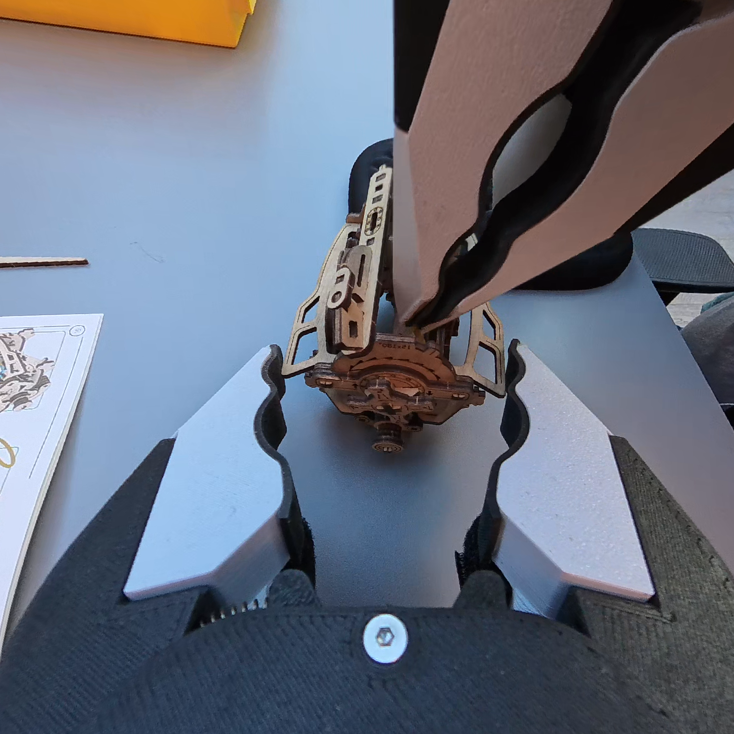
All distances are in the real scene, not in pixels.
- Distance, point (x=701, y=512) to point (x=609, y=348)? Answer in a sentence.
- The straight-line distance between point (x=701, y=512) and point (x=609, y=348) is 0.092 meters.
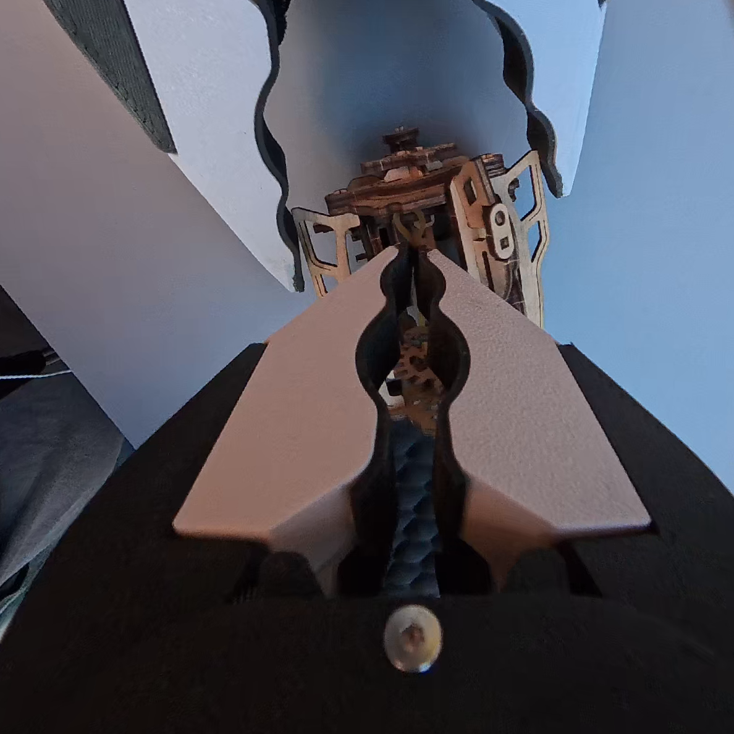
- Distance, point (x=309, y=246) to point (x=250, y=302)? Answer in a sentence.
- The straight-line distance between point (x=309, y=246) and point (x=250, y=302) is 0.079 meters.
